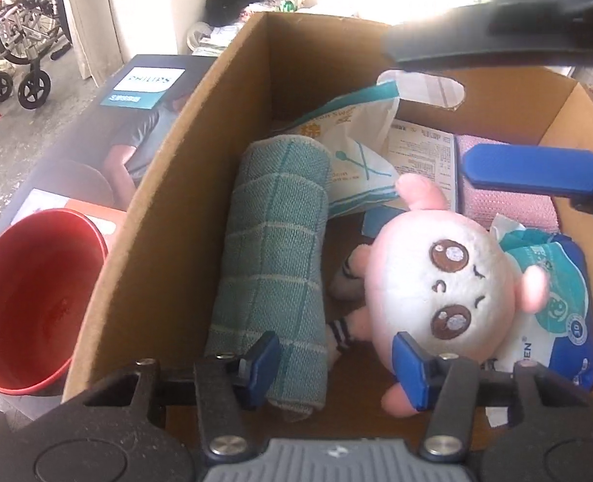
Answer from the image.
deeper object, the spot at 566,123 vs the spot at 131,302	spot at 566,123
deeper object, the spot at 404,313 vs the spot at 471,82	spot at 471,82
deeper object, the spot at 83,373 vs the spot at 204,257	spot at 204,257
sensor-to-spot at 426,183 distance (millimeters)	218
